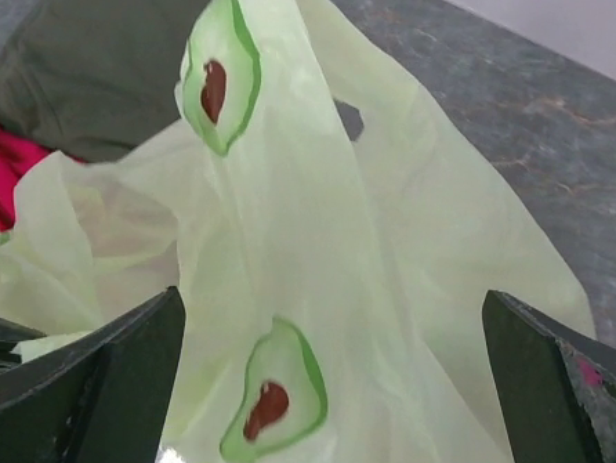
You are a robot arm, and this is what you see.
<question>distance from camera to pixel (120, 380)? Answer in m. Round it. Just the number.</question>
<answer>0.11</answer>
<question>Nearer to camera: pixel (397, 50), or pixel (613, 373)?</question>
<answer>pixel (613, 373)</answer>
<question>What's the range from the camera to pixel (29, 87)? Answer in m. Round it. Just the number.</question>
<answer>0.48</answer>
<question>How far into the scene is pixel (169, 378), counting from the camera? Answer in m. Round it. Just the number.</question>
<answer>0.14</answer>
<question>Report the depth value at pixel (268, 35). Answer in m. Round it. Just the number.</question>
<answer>0.17</answer>
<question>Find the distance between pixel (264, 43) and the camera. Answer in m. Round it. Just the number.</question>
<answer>0.17</answer>
